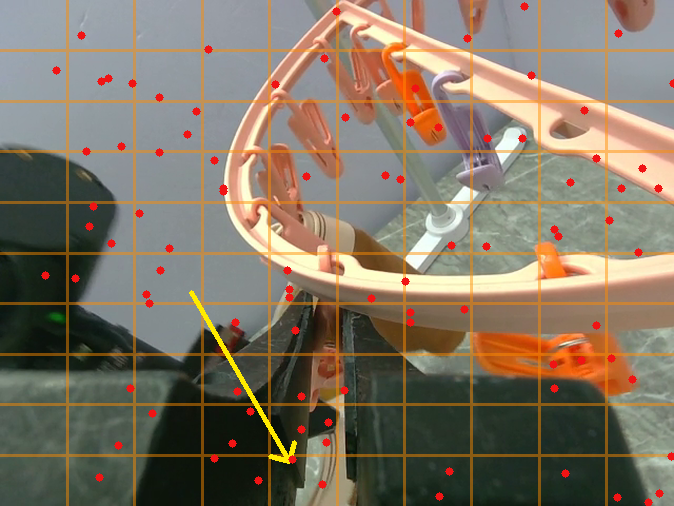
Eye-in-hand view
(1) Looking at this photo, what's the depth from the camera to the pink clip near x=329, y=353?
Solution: Approx. 0.151 meters
